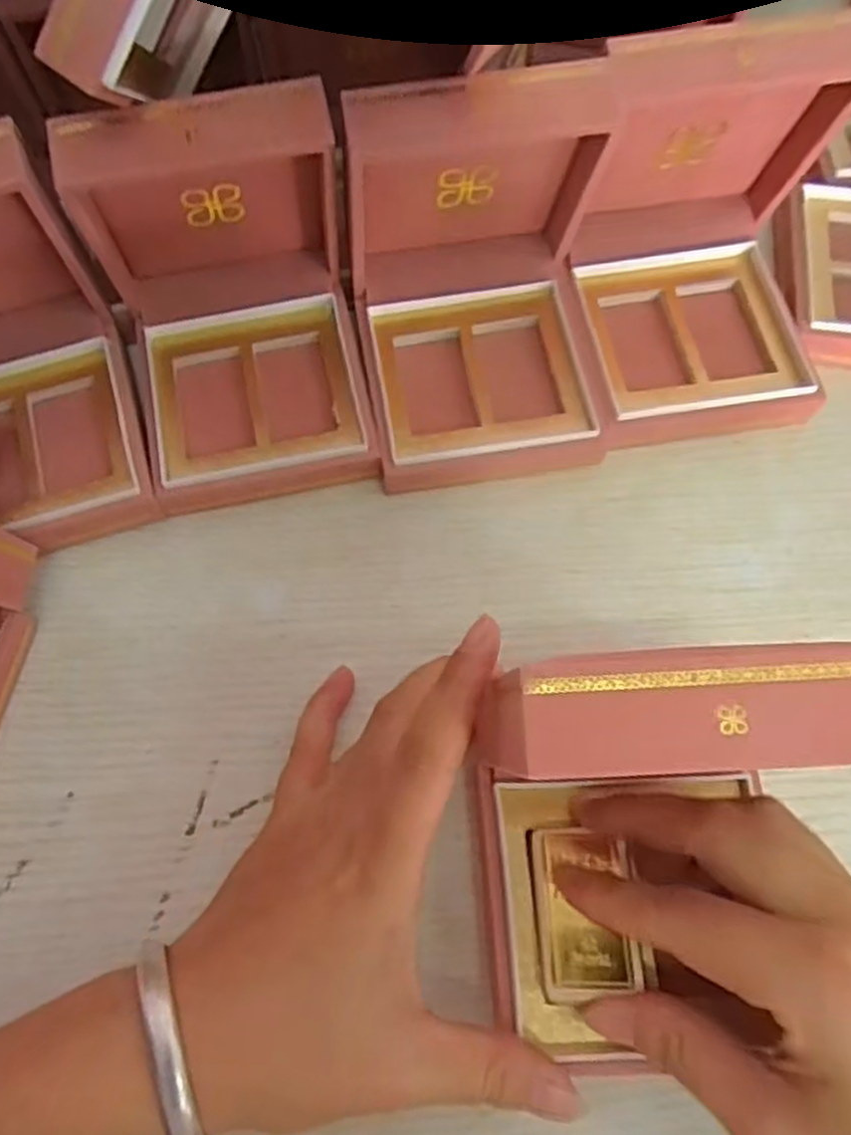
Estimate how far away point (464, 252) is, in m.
0.230
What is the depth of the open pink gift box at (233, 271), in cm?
27.6
